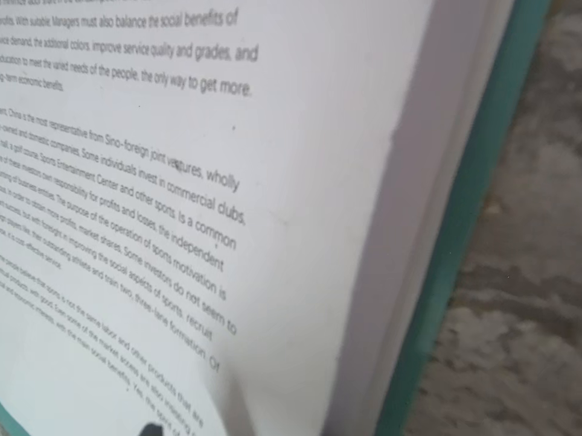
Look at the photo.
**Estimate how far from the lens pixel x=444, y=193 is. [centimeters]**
8 cm

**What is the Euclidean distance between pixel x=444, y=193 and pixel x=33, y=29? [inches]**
5 in

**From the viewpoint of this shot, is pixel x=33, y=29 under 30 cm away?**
Yes

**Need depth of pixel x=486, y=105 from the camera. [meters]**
0.07 m

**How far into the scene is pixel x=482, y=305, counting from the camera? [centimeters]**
8 cm

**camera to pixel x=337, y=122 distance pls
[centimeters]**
8 cm

